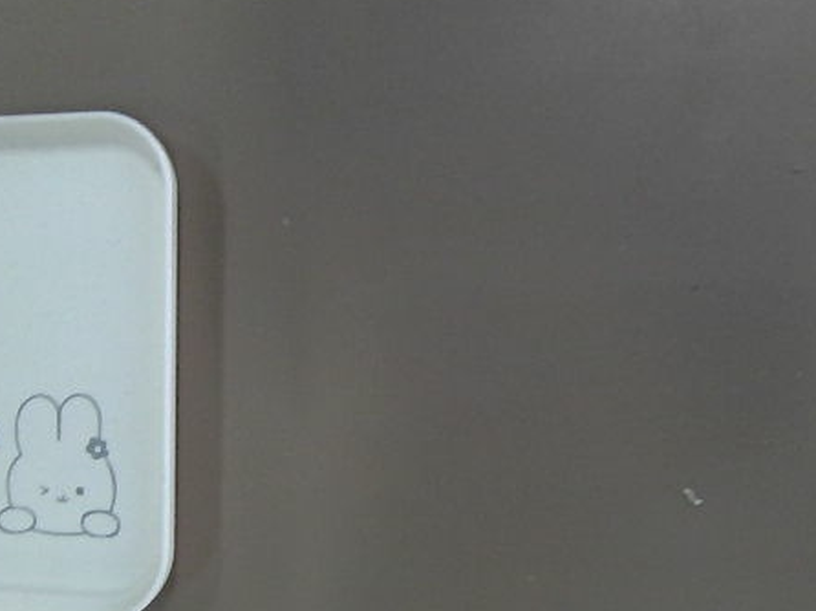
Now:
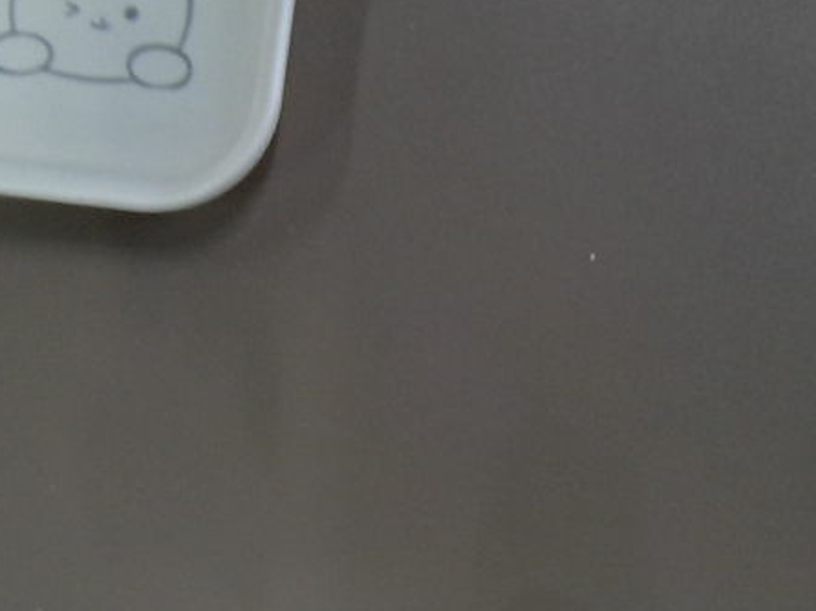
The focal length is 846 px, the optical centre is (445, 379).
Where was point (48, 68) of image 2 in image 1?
[34, 528]
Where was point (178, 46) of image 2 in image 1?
[110, 510]
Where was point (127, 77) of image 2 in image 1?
[82, 531]
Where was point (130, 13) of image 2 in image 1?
[79, 491]
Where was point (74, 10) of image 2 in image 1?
[45, 491]
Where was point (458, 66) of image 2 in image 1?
[281, 508]
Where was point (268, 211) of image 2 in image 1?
[176, 608]
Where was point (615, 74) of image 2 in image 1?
[377, 506]
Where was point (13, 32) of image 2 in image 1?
[11, 506]
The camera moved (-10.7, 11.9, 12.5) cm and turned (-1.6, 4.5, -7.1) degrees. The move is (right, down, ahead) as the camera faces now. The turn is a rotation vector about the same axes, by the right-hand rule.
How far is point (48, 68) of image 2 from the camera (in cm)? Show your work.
Match in image 1: (34, 528)
Lens distortion: small
With the camera's turn undone = (34, 528) rotated by (1.6, -4.5, 7.1) degrees = (-64, 452)
Parallax in y = 452 − 68 = 384 px
Pixels from centre = 452 − 379 = 73 px
Depth = (focal length × move down − pixels from centre × move ahead) ÷ parallax = (846 × 11.9 − 73 × 12.5) ÷ 384 = (10067.4 − 912.5) ÷ 384 = 9154.9 ÷ 384 = 23.8 cm
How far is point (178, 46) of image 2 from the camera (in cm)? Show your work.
Match in image 1: (110, 510)
Lens distortion: small
With the camera's turn undone = (110, 510) rotated by (1.6, -4.5, 7.1) degrees = (19, 442)
Parallax in y = 442 − 46 = 396 px
Pixels from centre = 442 − 379 = 63 px
Depth = (focal length × move down − pixels from centre × move ahead) ÷ parallax = (846 × 11.9 − 63 × 12.5) ÷ 396 = (10067.4 − 787.5) ÷ 396 = 9279.9 ÷ 396 = 23.4 cm
